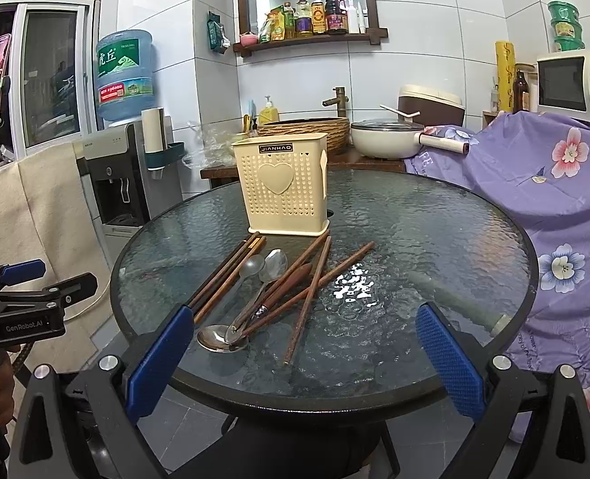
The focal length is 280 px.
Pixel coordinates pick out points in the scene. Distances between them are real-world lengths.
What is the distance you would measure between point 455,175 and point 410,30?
83.6 centimetres

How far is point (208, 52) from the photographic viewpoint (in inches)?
38.73

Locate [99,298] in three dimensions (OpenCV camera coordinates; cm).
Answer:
(-93.2, 29.4, 105.2)

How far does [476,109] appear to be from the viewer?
3.481ft

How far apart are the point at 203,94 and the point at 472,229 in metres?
1.111

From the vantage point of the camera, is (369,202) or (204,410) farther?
(204,410)

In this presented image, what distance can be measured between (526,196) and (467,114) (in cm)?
78.1

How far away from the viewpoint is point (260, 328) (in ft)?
0.886

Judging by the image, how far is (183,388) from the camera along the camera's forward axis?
207 millimetres

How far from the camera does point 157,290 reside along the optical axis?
34.2cm

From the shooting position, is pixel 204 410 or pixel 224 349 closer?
pixel 224 349

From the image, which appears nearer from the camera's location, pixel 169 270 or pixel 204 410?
pixel 169 270

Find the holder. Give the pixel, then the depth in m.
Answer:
(283, 186), 0.417 m

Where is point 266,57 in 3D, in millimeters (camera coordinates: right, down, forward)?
(-158, -943, 1202)

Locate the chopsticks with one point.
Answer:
(310, 289)

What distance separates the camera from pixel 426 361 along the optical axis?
205 mm

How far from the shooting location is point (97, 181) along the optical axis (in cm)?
95.6

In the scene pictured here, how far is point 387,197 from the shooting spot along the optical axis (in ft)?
1.927

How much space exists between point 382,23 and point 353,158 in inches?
30.47
